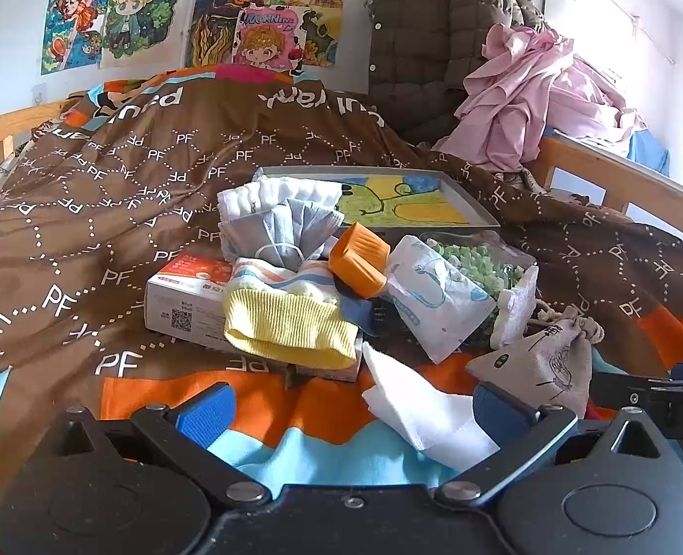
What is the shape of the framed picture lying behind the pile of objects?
The framed picture is rectangular.

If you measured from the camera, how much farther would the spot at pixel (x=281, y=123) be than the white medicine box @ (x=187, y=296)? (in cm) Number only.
46.8

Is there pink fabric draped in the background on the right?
Yes, there is.

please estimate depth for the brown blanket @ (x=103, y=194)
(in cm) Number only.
46.3

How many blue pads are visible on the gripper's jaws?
There are two blue pads on the gripper's jaws.

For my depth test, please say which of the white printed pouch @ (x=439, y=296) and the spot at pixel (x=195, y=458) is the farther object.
white printed pouch @ (x=439, y=296)

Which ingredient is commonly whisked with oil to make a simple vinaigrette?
Vinegar.

